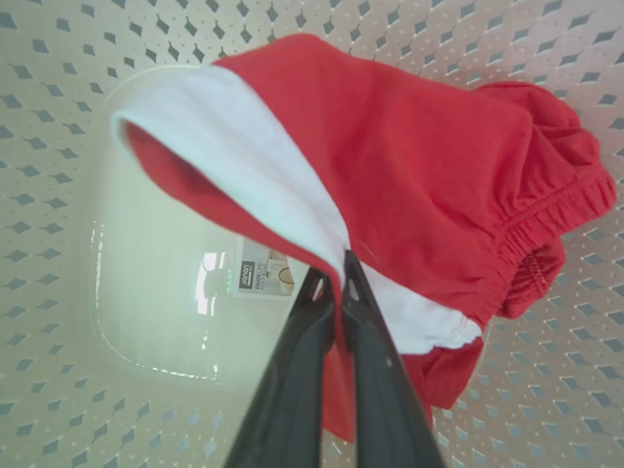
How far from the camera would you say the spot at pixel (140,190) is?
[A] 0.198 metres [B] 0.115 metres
[A]
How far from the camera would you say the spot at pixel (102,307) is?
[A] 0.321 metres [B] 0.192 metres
[B]
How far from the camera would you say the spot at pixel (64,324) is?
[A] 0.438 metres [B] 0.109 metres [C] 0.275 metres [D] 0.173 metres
[D]
